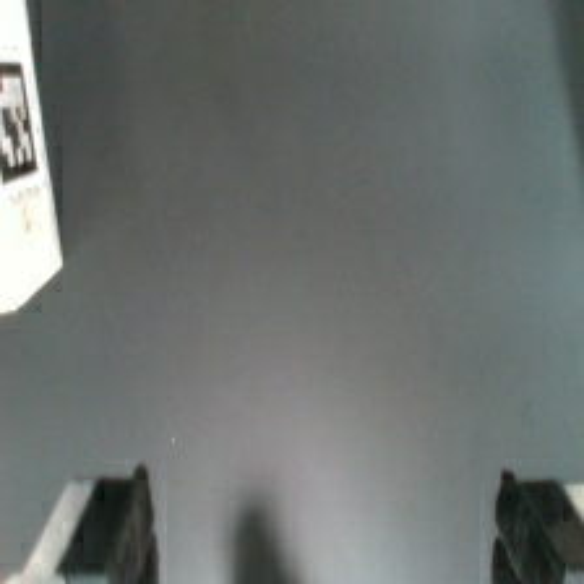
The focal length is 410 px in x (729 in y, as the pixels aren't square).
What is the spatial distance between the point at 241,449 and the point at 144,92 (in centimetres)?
8.7

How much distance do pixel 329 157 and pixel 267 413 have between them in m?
0.06

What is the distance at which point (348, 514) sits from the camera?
180 millimetres

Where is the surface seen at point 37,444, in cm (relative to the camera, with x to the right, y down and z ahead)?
(-10.4, 3.6, 16.6)

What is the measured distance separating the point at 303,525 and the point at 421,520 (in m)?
0.05

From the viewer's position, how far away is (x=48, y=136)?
0.15 m

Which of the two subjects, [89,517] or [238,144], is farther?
[238,144]

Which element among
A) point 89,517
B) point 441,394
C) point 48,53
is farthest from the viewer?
point 441,394

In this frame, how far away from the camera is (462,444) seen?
17.8 centimetres

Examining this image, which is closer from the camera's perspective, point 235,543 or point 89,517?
point 89,517

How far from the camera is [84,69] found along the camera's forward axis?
14.5 centimetres

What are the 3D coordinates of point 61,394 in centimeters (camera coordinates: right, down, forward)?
(-9.3, 2.4, 16.3)

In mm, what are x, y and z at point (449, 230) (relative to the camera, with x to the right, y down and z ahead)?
(60, -13, 163)

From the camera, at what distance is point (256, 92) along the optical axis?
15.0cm

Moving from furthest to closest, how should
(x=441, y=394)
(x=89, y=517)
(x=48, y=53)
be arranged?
(x=441, y=394) → (x=48, y=53) → (x=89, y=517)

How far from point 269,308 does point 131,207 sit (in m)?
0.06

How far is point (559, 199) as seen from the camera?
163 millimetres

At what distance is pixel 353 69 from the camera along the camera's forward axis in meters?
0.15

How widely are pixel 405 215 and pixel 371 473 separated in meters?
0.06

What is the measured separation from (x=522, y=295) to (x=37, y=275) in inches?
7.16

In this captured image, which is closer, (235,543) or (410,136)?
(410,136)

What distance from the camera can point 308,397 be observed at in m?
0.17

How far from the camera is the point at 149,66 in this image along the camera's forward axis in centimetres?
14.6
